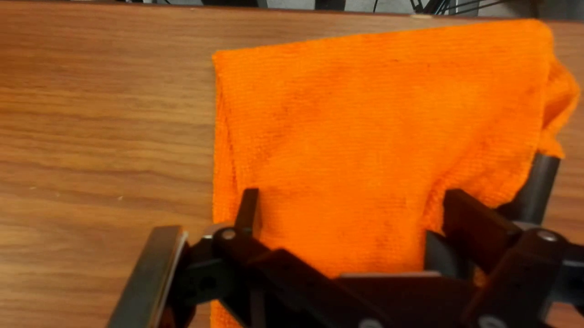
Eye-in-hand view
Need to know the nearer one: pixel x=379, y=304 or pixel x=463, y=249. pixel x=379, y=304
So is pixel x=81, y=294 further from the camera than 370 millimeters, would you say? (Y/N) N.
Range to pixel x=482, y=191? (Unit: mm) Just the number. 158
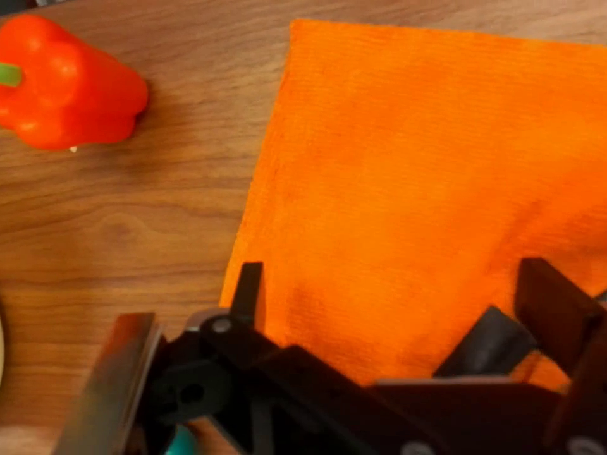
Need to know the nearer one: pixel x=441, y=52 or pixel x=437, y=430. pixel x=437, y=430
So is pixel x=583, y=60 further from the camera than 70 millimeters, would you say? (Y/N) Y.
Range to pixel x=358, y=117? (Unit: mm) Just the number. 191
